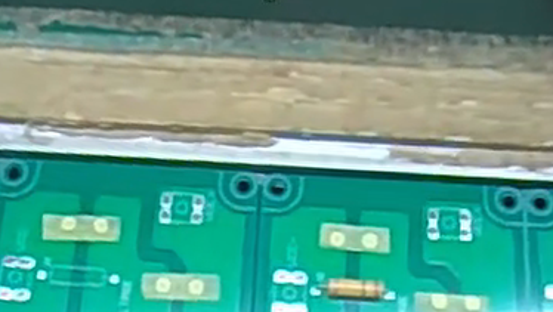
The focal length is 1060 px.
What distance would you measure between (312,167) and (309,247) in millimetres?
26

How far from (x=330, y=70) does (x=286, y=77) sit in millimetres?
15

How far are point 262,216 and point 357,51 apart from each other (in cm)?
6.2

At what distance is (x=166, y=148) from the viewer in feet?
1.121

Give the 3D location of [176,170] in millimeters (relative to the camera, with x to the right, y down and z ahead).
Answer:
(-32, 5, 343)

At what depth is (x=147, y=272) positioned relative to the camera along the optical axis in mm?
333

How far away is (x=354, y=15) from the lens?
351 mm

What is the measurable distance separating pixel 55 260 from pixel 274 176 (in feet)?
0.242

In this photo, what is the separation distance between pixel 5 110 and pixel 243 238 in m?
0.087

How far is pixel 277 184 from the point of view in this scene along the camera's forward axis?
0.343 meters

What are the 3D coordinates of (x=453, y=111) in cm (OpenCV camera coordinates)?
(5.7, -1.4, 34.1)

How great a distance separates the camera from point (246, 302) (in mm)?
330

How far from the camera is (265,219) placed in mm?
339

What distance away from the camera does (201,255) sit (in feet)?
1.099

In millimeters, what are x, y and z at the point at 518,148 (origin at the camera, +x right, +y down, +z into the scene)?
(78, -2, 340)

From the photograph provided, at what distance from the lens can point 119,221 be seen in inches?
13.32

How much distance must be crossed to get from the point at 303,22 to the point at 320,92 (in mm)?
25

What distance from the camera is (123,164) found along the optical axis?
1.128 feet
